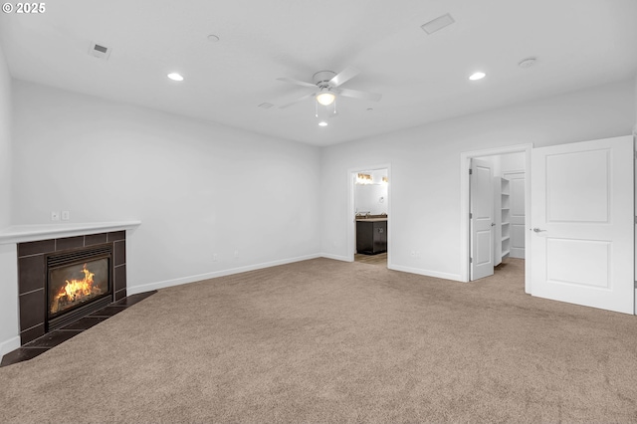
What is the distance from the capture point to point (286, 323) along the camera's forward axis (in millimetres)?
2980

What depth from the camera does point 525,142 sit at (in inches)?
158

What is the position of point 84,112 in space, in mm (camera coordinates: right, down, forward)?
(-3085, -1304, 3689)

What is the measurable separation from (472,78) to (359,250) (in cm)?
505

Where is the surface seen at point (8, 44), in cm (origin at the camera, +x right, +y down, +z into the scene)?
(-289, -156, 261)

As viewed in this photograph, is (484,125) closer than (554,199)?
No

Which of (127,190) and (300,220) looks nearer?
(127,190)

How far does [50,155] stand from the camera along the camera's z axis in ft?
11.4

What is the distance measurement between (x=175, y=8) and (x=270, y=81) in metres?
1.30

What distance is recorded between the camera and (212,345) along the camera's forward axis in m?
2.50

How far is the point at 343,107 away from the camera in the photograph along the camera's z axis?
14.0 ft

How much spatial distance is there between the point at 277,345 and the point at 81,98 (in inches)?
158

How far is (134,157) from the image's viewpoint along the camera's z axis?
162 inches

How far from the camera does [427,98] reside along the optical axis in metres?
3.87

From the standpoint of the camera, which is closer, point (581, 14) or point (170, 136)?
point (581, 14)

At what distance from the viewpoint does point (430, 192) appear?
504cm

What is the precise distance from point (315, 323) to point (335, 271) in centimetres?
249

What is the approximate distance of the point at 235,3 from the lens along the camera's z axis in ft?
6.84

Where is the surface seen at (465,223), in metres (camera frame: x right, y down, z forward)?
(2.41, 0.19, 4.59)

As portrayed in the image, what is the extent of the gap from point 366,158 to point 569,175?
3.33 m

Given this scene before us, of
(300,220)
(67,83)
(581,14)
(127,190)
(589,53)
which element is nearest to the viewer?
(581,14)

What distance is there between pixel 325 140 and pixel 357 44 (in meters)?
3.74

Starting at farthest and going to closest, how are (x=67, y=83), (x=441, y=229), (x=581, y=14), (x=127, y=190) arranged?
(x=441, y=229) → (x=127, y=190) → (x=67, y=83) → (x=581, y=14)
